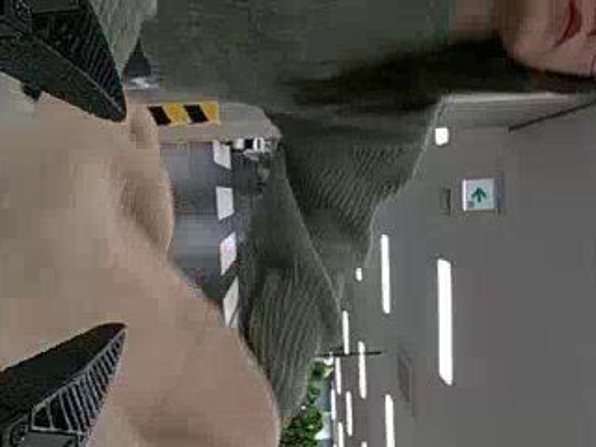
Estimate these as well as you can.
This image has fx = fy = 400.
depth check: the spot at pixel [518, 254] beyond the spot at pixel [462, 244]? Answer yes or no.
no
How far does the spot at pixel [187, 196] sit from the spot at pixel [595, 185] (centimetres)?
approx 379 cm
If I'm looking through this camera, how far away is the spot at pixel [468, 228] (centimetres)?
About 357 cm.
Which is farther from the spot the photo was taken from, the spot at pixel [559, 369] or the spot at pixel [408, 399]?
The spot at pixel [408, 399] is further away.
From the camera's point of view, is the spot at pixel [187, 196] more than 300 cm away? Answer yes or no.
yes
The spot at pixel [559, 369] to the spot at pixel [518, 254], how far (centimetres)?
My estimate is 76 cm.
